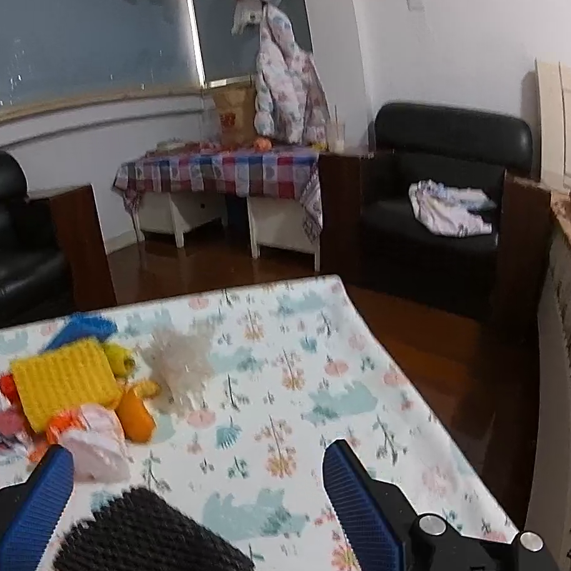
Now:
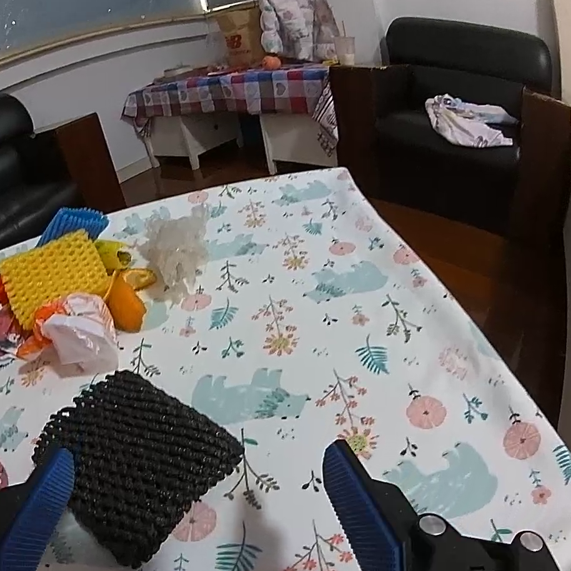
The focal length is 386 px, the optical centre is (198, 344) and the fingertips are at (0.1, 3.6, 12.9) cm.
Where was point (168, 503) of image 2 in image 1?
out of view
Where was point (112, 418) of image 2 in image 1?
[133, 534]
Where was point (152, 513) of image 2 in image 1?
out of view
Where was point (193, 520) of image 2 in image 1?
out of view
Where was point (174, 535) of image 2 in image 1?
out of view
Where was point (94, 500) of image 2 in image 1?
out of view
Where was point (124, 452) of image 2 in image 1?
[147, 566]
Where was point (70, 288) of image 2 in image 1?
[83, 399]
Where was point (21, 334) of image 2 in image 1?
[31, 435]
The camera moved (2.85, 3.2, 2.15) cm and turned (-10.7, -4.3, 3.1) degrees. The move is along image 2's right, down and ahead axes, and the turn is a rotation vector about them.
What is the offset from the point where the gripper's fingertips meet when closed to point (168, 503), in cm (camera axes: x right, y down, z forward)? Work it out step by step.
Match in image 1: out of view, so can't triangulate
Depth by eye ≈ 15.3 cm
Right of the camera ≈ -1.3 cm
Down from the camera ≈ 6.7 cm
Offset = (right, down, depth) − fingertips = (-1.3, 6.7, 15.3) − (0.1, 3.6, 12.9) = (-1.4, 3.1, 2.4) cm
Between the fingers? no
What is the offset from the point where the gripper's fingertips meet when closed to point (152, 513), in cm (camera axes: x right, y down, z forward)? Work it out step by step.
Match in image 1: out of view, so can't triangulate
Depth by eye ≈ 15.0 cm
Right of the camera ≈ -1.9 cm
Down from the camera ≈ 7.1 cm
Offset = (right, down, depth) − fingertips = (-1.9, 7.1, 15.0) − (0.1, 3.6, 12.9) = (-2.0, 3.5, 2.1) cm
Between the fingers? no
